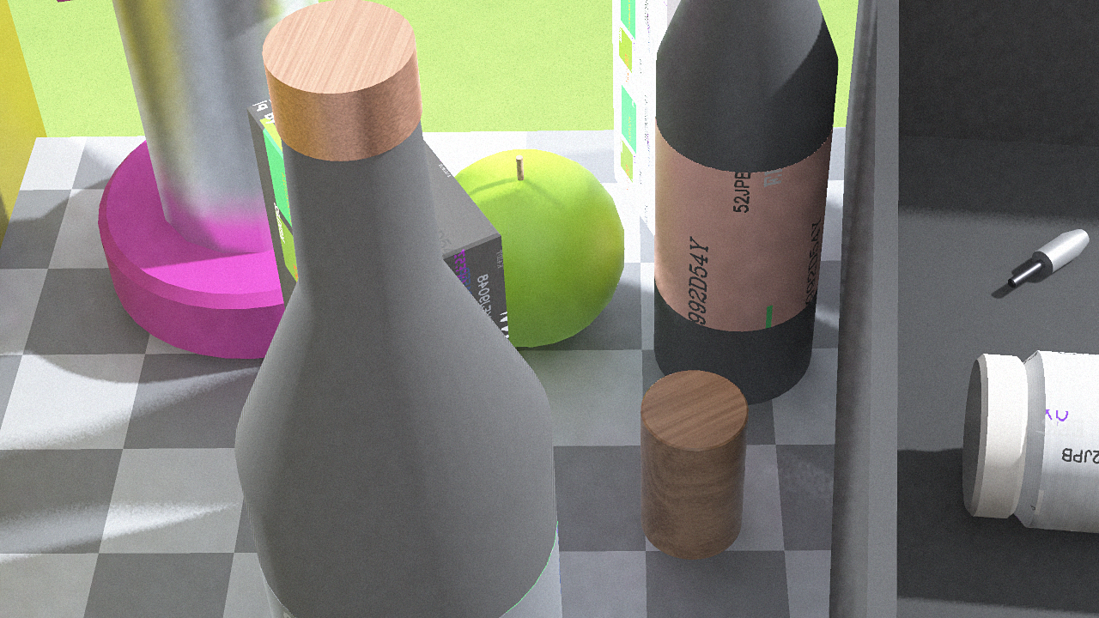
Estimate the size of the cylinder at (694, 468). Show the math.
Actual size ~ 6.7 cm
Edges: (694, 370), (694, 559)
Size in the image = 559 - 370 = 189 px
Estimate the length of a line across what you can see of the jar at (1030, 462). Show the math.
Actual size ~ 5.7 cm
Edges: (1030, 356), (1030, 527)
Size in the image = 527 - 356 = 171 px
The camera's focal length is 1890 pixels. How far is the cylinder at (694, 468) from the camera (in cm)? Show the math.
Distance from the camera = focal length * actual size / size in the image = 1890 * 6.7 / 189 = 67.0 cm
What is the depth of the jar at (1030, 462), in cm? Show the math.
Distance from the camera = focal length * actual size / size in the image = 1890 * 5.7 / 171 = 63.0 cm
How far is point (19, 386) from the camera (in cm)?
72.1
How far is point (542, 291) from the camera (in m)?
0.681
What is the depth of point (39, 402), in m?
0.714
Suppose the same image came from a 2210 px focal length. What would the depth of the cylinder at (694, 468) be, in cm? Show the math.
Distance from the camera = focal length * actual size / size in the image = 2210 * 6.7 / 189 = 78.3 cm
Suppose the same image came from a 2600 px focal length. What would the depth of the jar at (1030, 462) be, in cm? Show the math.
Distance from the camera = focal length * actual size / size in the image = 2600 * 5.7 / 171 = 86.7 cm
